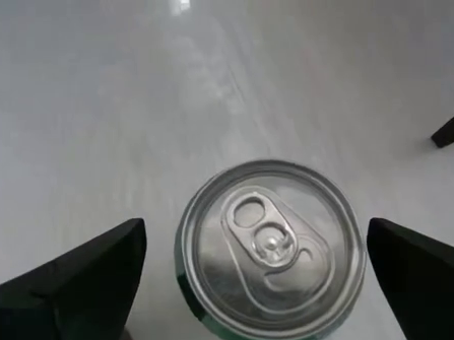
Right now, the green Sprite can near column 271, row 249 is 1.1 cm from the gripper tips.
